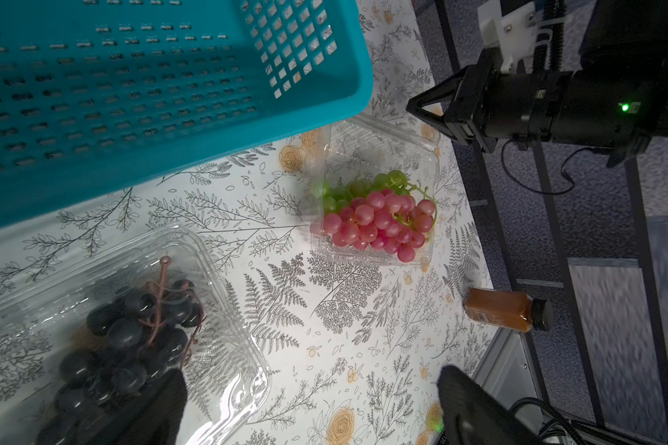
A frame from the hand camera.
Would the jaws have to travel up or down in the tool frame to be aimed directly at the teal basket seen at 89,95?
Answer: up
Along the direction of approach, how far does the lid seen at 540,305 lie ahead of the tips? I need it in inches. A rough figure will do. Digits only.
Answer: 9
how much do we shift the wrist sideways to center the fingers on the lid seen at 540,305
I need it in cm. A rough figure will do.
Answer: right: 33
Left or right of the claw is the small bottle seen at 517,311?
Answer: right
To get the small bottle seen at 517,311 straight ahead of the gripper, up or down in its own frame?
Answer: down
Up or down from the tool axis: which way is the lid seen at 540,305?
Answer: down
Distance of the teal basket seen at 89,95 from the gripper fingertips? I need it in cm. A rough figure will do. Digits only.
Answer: 23
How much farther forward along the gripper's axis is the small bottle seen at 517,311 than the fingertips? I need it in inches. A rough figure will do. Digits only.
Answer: 9
